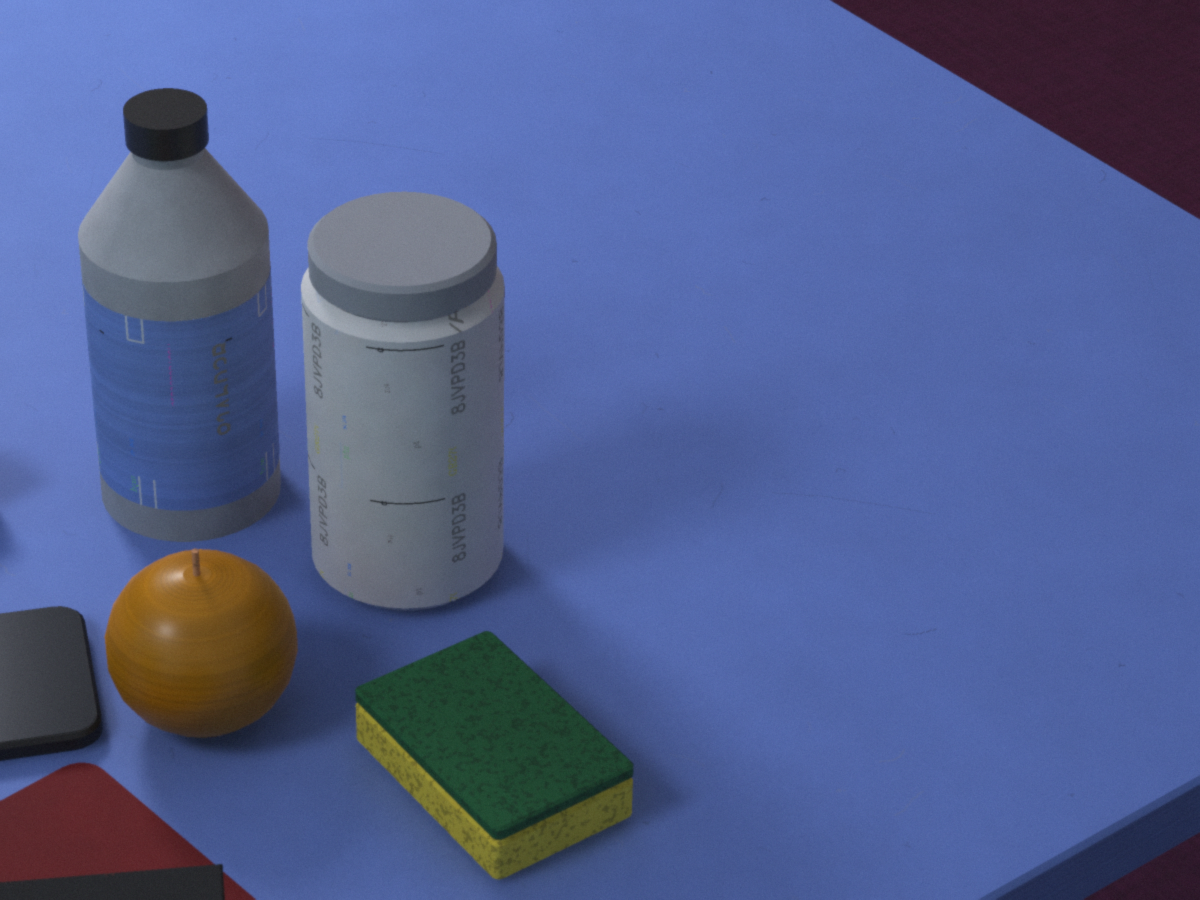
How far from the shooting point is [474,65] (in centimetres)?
146.3

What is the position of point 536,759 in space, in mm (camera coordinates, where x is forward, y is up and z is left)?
(1022, -105, 21)

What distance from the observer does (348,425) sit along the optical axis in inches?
42.26

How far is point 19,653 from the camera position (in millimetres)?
1087

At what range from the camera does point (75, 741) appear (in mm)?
1054

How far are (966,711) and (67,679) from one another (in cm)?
32.1

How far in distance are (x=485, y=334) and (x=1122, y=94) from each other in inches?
76.63

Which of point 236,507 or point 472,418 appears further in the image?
point 236,507

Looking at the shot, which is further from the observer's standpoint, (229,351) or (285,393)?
(285,393)

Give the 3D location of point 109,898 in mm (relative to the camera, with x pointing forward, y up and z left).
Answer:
(891, -132, 144)

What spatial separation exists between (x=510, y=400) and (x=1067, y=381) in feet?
0.760

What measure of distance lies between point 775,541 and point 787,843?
0.168m

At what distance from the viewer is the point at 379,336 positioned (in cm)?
104.7

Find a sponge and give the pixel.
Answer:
(494,753)

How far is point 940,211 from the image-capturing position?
53.70 inches

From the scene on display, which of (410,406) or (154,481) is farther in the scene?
(154,481)

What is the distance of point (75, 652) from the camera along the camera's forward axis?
108.8 cm

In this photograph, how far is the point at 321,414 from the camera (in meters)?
1.082

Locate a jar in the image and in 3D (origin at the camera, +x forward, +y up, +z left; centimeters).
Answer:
[404, 399], at (106.1, 1.8, 6.9)
